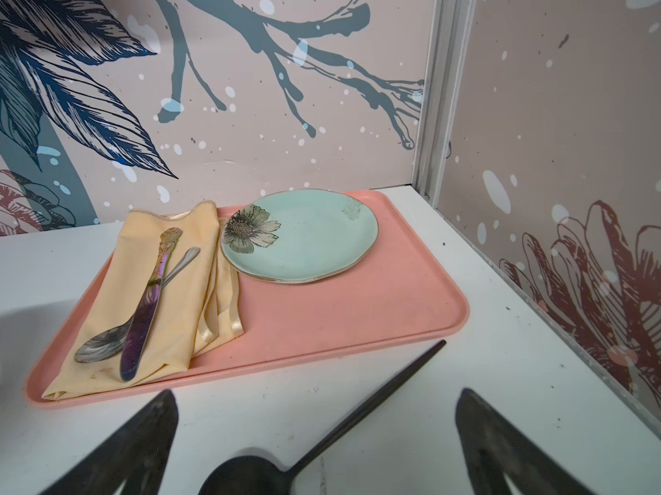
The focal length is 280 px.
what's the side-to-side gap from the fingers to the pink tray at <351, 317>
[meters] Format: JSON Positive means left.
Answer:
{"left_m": -0.032}
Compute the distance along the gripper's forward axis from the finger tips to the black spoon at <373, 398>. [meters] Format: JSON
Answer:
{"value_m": 0.074}
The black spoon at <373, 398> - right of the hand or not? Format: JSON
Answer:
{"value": true}
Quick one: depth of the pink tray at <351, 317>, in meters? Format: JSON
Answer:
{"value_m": 0.266}
